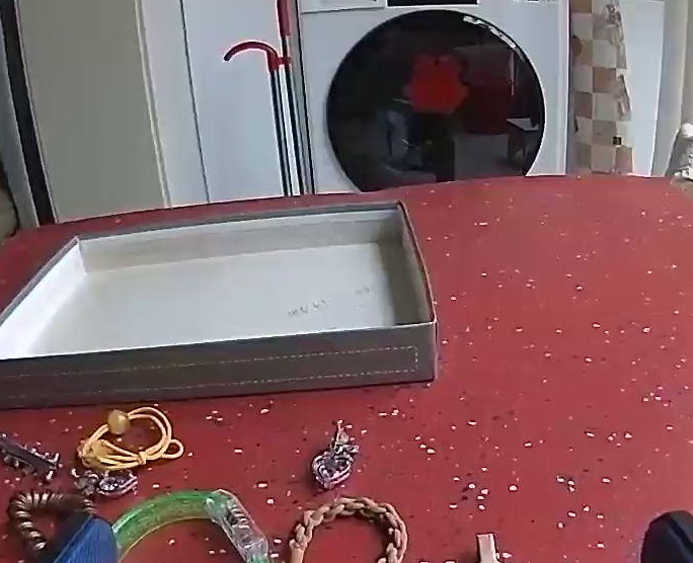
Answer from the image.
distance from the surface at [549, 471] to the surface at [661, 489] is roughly 5.4 cm
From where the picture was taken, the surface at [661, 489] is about 24.7 cm away.
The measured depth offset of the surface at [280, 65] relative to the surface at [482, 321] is 76.0 cm.
